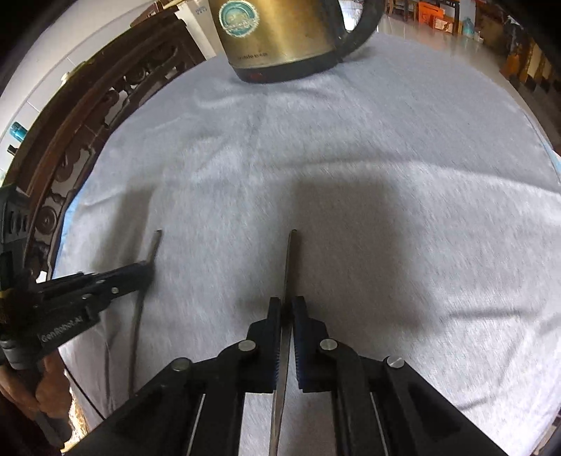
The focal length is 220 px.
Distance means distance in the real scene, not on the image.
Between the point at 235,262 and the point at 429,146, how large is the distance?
183 millimetres

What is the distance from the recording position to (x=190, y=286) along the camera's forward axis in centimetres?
15.1

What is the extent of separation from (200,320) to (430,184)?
7.72 inches

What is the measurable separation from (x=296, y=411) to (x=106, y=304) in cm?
16.7

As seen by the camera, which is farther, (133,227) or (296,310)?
(133,227)

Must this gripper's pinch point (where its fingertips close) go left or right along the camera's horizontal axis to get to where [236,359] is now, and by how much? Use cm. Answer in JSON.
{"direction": "left", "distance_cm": 1.9}

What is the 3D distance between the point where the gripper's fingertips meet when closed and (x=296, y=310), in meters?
0.02

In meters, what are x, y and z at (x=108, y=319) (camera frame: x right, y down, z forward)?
(-0.195, 0.080, 0.168)

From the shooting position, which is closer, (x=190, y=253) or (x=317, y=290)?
(x=317, y=290)

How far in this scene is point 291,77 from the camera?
0.20 meters

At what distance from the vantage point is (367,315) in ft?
0.38

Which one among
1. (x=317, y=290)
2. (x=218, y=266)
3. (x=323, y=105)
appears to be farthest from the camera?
(x=323, y=105)

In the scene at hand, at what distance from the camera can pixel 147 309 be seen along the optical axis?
15.6 cm

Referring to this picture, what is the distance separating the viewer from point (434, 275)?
0.366 ft

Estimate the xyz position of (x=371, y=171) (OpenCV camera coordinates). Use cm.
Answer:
(6.3, -5.5, 14.1)

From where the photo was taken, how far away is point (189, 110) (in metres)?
0.23

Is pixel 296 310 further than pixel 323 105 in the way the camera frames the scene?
No

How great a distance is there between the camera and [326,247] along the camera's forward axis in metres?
0.14

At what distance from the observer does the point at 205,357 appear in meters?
0.13

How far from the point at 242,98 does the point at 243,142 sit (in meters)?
0.09

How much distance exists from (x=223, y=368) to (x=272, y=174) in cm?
13.8

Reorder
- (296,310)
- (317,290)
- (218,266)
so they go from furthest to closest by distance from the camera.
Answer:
(218,266) > (317,290) > (296,310)

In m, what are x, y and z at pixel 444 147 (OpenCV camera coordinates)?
(0.137, -0.085, 0.132)

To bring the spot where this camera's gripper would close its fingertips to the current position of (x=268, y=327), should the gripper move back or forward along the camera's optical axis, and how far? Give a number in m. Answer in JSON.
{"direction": "back", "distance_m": 0.037}

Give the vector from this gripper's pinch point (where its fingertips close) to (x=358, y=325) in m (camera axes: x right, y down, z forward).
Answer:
(0.043, 0.010, -0.012)

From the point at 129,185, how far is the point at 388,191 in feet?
0.94

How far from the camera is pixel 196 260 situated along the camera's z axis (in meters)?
0.16
